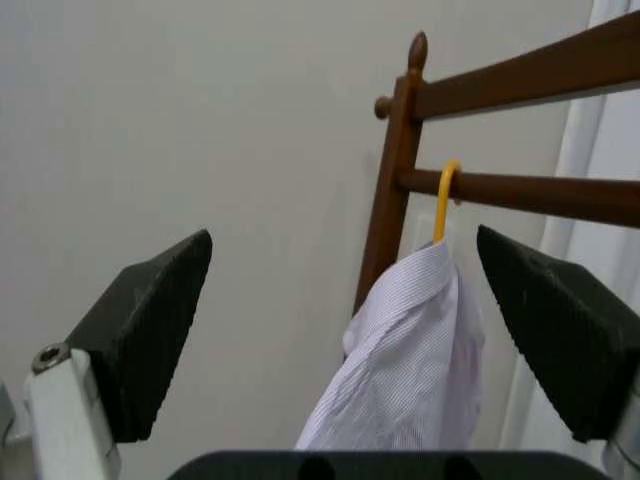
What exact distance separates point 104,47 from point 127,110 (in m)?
0.066

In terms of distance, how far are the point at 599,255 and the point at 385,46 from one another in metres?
0.450

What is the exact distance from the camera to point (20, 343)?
462 millimetres

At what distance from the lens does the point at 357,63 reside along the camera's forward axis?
531 mm

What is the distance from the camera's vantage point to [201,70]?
0.481m

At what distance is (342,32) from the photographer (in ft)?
1.704

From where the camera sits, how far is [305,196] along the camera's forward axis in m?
0.538

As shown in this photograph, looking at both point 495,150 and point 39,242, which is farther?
point 495,150

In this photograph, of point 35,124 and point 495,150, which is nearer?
point 35,124

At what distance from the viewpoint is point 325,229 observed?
21.54 inches

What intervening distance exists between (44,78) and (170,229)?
21.5cm

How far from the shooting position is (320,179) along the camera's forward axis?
0.540 m

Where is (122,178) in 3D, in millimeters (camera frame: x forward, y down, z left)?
(468, -70, 283)

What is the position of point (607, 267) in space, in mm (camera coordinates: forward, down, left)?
(533, 31, -482)

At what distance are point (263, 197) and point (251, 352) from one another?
0.643ft

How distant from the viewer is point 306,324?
56.1 centimetres
